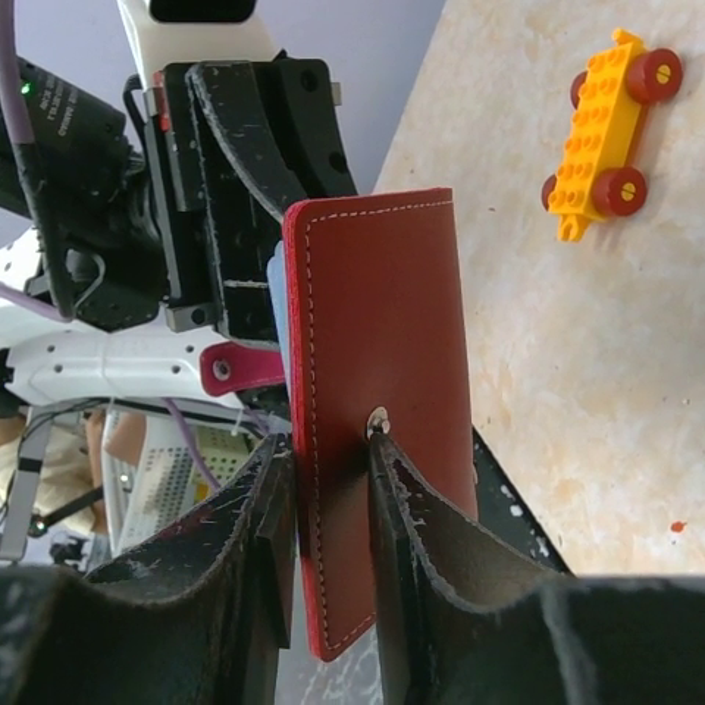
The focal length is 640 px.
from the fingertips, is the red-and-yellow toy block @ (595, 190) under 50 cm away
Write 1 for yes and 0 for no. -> 1
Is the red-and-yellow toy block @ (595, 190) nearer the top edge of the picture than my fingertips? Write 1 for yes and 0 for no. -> 1
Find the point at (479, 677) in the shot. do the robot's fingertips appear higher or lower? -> higher
